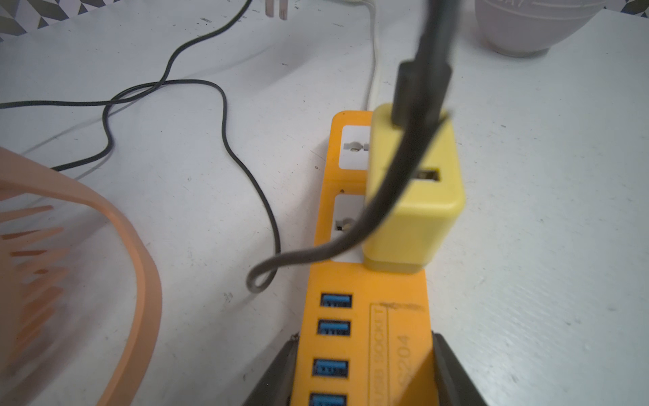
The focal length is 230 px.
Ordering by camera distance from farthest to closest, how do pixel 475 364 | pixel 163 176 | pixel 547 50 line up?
pixel 547 50 > pixel 163 176 > pixel 475 364

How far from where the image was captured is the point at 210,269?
5.12 inches

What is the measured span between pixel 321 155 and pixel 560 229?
0.16 m

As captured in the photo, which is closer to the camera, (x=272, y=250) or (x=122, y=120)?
(x=272, y=250)

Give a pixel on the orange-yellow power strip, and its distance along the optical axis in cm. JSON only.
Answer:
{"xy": [365, 317], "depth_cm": 8.7}

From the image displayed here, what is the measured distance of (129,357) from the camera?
3.89 inches

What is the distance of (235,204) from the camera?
0.15m

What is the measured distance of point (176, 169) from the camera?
0.17 meters

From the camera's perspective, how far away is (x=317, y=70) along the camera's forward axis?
0.23 m

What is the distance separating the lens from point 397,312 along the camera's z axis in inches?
3.43

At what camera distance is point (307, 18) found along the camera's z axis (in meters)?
0.28

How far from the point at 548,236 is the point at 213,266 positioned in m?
0.20

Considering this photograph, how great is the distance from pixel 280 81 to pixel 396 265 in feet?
0.66

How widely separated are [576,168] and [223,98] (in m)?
0.28

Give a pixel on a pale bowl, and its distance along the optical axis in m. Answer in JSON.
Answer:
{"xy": [526, 27], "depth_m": 0.198}

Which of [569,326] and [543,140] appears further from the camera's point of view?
[543,140]

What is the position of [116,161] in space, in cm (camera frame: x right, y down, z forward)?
(-16.5, -3.3, 17.3)

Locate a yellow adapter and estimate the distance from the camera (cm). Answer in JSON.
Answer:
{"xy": [421, 217], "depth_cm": 6.5}

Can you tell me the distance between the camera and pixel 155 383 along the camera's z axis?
0.10m

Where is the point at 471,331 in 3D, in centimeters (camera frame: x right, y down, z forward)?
(7.0, 5.8, 11.3)
